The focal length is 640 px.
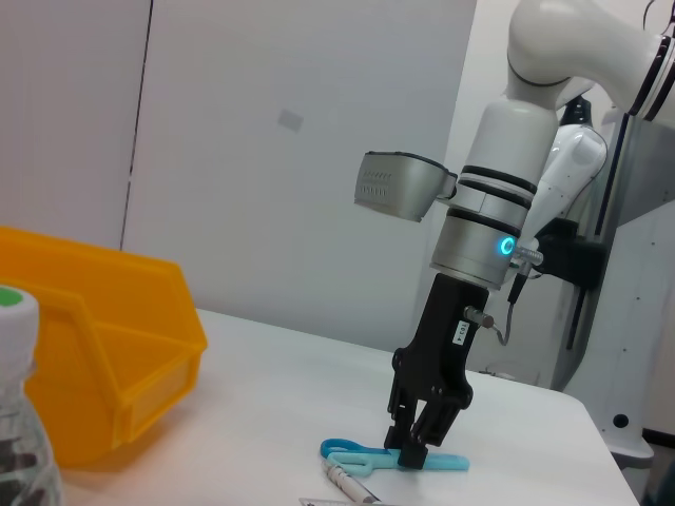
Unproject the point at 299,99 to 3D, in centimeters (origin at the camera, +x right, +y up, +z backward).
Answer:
(-4.0, 19.8, -81.5)

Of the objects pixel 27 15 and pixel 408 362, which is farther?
pixel 27 15

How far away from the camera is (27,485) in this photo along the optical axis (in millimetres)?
177

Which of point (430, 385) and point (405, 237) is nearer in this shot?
point (430, 385)

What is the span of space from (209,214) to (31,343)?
68.8cm

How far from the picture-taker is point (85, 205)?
2.642 ft

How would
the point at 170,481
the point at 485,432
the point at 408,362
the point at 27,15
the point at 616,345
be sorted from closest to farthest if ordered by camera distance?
the point at 170,481, the point at 408,362, the point at 485,432, the point at 27,15, the point at 616,345

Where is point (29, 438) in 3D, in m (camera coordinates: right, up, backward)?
(-0.084, -0.051, -0.180)

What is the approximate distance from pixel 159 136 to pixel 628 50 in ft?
1.90

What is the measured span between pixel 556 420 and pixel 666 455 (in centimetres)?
253.7

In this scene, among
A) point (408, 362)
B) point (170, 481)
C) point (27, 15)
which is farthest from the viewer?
point (27, 15)

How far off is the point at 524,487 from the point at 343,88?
0.51m

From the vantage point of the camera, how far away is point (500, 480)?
1.676ft

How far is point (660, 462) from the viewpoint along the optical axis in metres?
2.71

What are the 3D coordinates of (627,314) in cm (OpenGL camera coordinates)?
(86.5, -17.2, -189.8)

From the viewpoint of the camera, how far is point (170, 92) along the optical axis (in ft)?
2.73

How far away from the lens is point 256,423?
0.53 m

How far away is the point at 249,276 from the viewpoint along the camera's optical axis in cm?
85.2

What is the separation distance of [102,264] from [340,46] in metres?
0.43

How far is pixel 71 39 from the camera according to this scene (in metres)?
0.79

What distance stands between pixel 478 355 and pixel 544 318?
285mm

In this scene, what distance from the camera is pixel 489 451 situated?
1.836ft

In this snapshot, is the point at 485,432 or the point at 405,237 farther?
the point at 405,237
